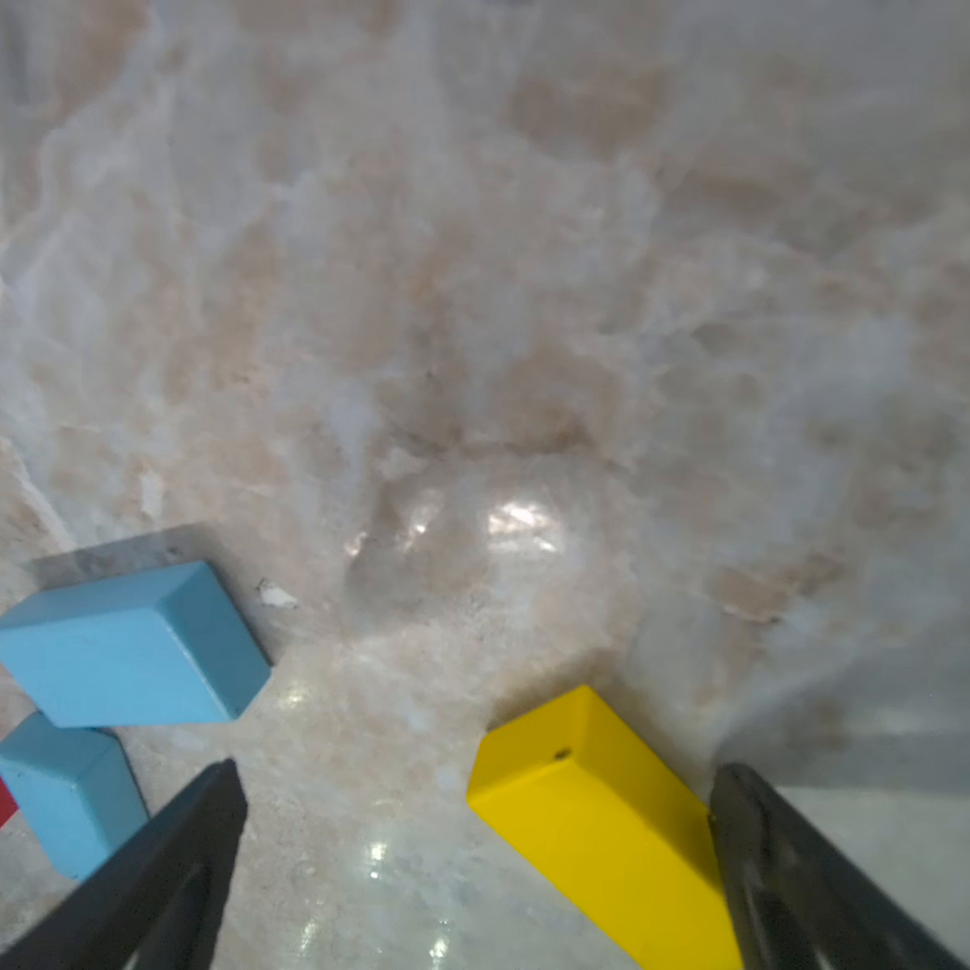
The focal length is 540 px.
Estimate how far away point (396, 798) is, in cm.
13.3
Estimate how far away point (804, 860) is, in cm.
6.9
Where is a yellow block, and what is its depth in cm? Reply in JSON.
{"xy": [571, 790], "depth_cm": 9.1}
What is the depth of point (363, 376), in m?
0.084
